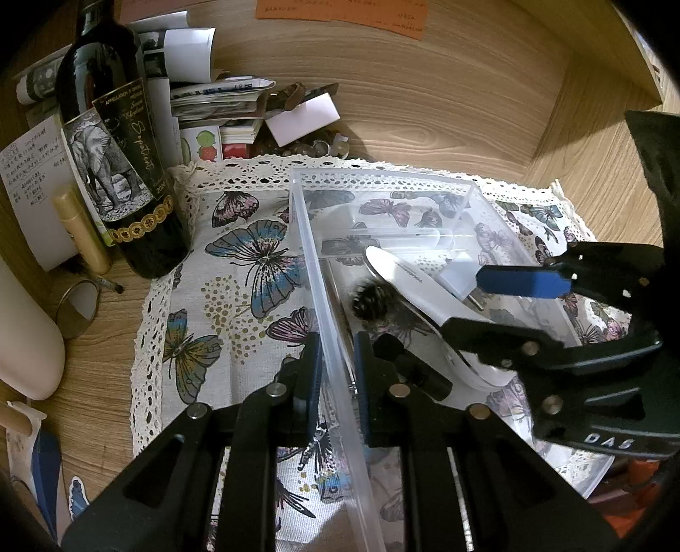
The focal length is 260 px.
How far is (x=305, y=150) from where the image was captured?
0.25 m

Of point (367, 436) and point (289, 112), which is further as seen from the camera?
point (289, 112)

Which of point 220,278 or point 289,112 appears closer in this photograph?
point 220,278

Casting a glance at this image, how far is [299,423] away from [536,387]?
0.271 ft

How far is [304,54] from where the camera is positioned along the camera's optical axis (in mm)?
227

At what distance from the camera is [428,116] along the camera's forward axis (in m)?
0.32

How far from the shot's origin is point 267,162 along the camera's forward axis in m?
0.23

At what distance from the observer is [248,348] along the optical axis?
162 mm

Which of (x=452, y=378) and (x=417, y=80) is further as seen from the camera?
(x=417, y=80)

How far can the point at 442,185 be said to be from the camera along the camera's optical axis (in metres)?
0.20

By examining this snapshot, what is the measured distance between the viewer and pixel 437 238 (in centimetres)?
24.0

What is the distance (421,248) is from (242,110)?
0.21m

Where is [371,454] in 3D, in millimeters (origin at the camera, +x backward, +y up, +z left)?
(-129, -108, -19)

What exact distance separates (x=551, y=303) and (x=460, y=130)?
331mm

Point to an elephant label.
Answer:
(115, 170)

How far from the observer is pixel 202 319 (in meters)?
0.17

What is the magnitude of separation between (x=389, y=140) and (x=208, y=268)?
0.30 m

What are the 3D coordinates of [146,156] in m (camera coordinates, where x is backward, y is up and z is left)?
(-0.129, 0.081, 0.133)
